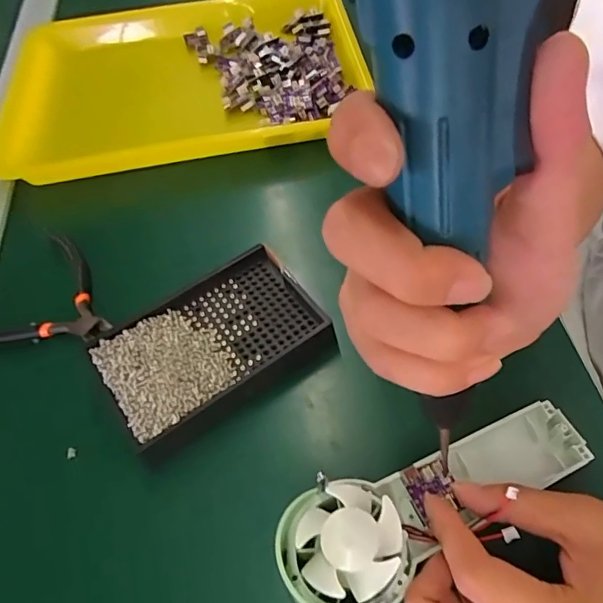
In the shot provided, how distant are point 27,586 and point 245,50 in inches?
19.16

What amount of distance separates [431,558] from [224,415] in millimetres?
146

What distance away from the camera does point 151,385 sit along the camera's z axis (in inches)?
12.07

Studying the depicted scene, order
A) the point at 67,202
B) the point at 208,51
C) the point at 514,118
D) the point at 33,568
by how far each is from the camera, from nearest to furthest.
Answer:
the point at 514,118 → the point at 33,568 → the point at 67,202 → the point at 208,51

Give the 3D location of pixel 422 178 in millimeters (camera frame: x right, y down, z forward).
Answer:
(35, -34, 133)

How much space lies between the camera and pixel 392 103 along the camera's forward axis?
0.417 ft

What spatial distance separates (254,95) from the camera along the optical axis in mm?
483

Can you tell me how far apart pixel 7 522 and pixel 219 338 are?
15.4 centimetres

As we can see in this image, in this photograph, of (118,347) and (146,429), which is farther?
(118,347)

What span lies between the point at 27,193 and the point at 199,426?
0.893ft

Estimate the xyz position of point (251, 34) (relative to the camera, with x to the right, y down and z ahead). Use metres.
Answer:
(-0.047, -0.276, 0.527)

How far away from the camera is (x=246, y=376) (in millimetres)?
301

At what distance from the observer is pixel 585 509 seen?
19.8 cm

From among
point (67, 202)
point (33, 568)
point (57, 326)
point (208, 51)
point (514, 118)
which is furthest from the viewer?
point (208, 51)

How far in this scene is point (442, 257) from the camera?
13.7cm

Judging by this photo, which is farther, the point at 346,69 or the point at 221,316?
the point at 346,69

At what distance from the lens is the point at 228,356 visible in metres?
0.320

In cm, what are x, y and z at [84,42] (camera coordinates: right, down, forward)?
(-22.9, -28.1, 58.2)

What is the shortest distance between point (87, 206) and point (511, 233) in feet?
1.300

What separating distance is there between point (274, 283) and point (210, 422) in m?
0.105

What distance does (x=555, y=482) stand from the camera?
0.782ft

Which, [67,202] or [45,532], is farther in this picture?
[67,202]

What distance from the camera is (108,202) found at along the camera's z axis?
0.459 metres
